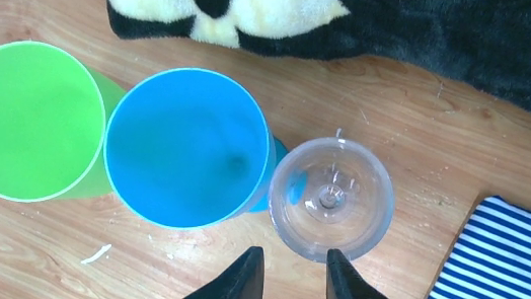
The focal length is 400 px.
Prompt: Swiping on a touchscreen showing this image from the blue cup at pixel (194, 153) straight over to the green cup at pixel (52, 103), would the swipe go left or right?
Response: Left

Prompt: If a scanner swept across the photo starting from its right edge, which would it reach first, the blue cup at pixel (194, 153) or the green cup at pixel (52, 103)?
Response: The blue cup

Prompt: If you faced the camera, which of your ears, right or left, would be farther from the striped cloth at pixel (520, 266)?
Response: Right

